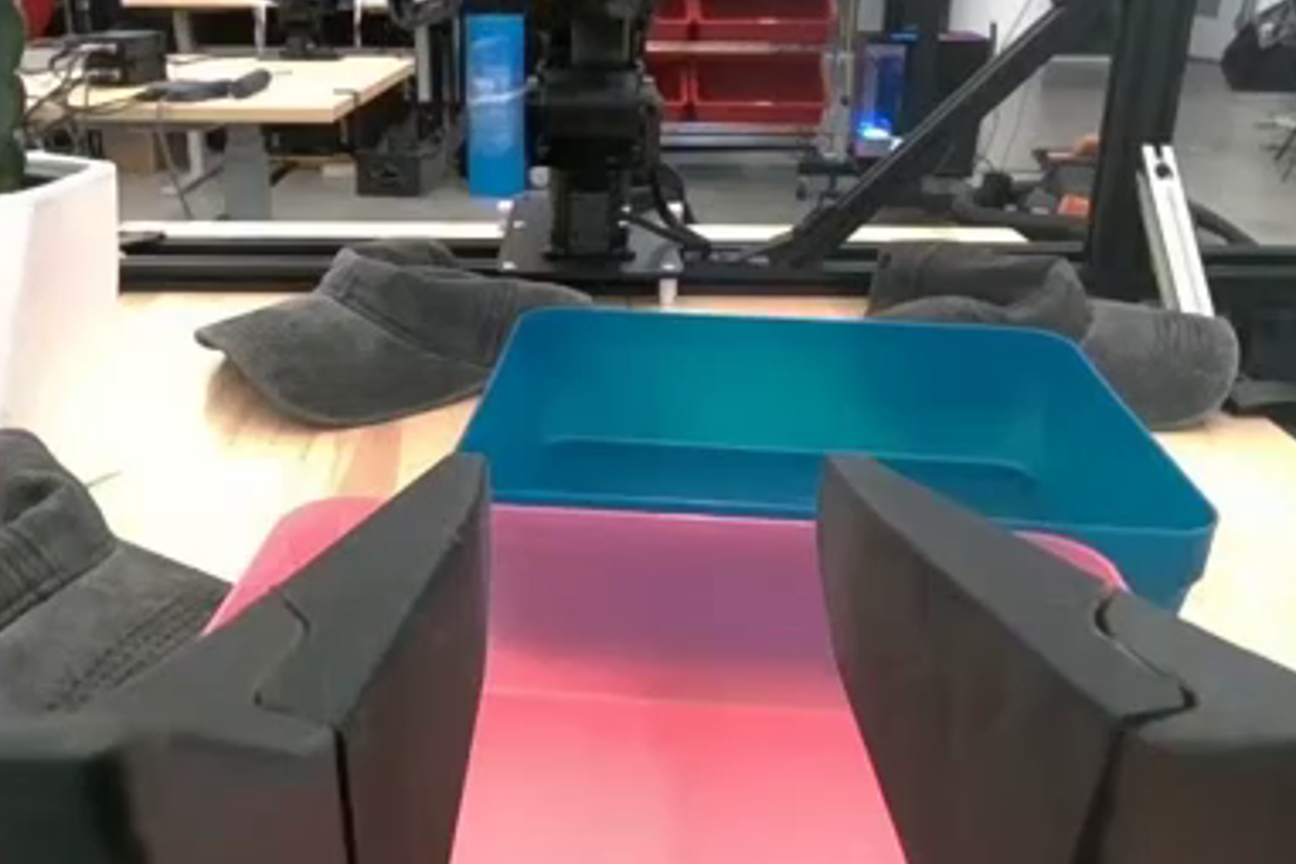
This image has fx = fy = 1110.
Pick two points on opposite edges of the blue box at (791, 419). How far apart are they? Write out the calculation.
Actual size: about 26.9 cm
Edges: (496, 373), (1192, 483)
Apparent size = sqrt((1192 - 496)^2 + (483 - 373)^2) = 705 px
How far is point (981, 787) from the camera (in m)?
0.074
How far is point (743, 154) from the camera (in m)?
3.651
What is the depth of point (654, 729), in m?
0.347
